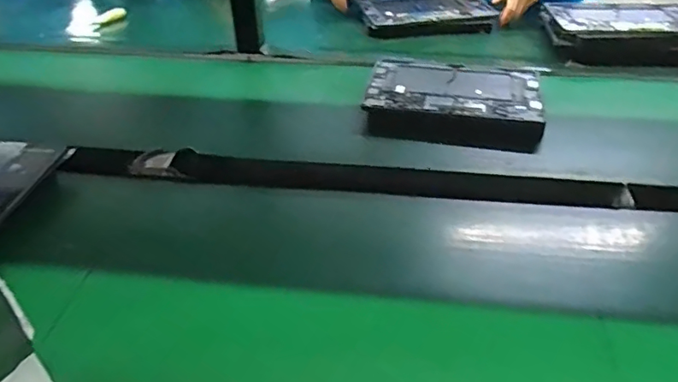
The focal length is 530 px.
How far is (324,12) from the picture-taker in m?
1.250

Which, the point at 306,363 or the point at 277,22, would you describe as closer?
the point at 306,363

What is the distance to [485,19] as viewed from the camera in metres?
1.044

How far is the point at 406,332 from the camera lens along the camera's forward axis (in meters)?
0.472

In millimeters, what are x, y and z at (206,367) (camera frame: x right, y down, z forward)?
(-122, 162, 489)

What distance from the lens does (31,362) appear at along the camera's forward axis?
39.2 cm

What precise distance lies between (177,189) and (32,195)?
0.158 m

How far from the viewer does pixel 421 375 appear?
462 millimetres

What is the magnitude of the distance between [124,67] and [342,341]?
0.847 meters

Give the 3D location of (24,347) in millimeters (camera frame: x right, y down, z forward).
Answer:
(-212, 105, 360)

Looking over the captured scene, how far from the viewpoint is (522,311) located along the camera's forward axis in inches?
19.02

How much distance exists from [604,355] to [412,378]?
16.7cm

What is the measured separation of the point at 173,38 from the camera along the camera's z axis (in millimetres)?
1420

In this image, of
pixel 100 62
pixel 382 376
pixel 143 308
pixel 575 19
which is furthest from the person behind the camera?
pixel 100 62

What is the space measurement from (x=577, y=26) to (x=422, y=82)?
32.6 centimetres

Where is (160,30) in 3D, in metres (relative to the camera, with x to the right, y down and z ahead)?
(-0.475, -0.426, 1.410)

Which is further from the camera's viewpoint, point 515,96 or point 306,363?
point 515,96

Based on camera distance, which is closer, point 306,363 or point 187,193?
point 306,363

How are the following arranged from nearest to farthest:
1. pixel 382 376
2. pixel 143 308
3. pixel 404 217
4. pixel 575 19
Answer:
pixel 382 376 → pixel 143 308 → pixel 404 217 → pixel 575 19

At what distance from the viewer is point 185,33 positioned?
141.2 cm

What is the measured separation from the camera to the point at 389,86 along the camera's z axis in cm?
80.7

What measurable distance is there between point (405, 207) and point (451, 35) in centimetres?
48.6

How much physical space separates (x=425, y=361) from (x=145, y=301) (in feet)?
0.882
